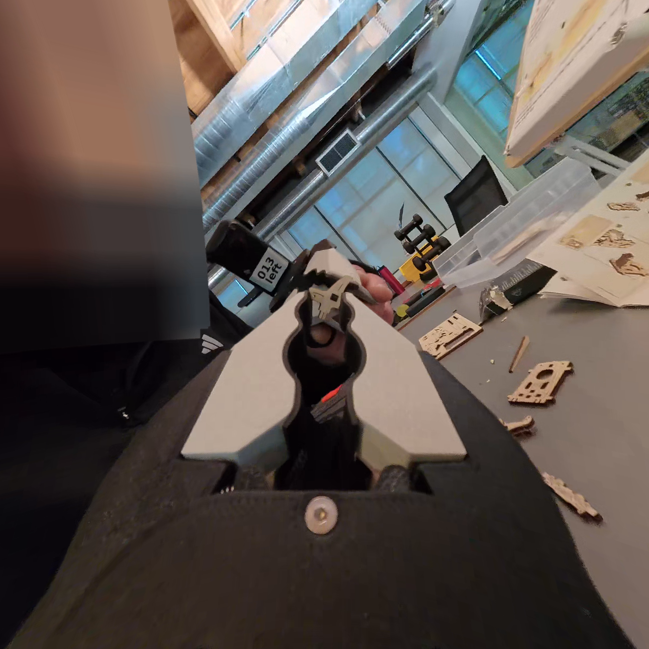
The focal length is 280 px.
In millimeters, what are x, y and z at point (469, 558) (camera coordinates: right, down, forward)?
(23, 37, 45)

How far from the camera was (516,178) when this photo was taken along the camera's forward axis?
4.389 m

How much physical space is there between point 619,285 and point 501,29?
22.371 feet

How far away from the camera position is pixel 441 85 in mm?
4165

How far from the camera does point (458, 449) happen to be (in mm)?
65

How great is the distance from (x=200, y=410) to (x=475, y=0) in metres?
4.773

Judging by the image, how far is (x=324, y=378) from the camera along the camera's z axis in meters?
0.353

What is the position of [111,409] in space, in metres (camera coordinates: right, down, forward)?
(-0.156, 0.062, 0.207)

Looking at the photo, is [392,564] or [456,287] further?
[456,287]

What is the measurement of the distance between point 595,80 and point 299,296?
1.150ft

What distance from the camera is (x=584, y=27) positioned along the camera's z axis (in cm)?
28.2

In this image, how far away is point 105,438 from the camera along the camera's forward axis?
0.630 feet

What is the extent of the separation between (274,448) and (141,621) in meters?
0.035

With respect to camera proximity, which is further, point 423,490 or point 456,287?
point 456,287

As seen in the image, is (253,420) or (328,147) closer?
(253,420)

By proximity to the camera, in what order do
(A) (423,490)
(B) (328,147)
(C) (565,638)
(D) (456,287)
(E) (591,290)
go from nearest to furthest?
1. (C) (565,638)
2. (A) (423,490)
3. (E) (591,290)
4. (D) (456,287)
5. (B) (328,147)

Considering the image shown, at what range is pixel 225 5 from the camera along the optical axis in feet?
7.697

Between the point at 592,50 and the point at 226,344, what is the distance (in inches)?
18.89

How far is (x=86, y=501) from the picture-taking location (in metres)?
0.163

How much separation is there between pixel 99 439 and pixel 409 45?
4681 mm

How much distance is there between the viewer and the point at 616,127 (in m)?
3.932

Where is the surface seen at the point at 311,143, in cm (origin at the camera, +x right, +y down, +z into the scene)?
(-19.1, -273.8, 418.3)

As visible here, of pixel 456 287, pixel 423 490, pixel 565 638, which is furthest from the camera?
pixel 456 287
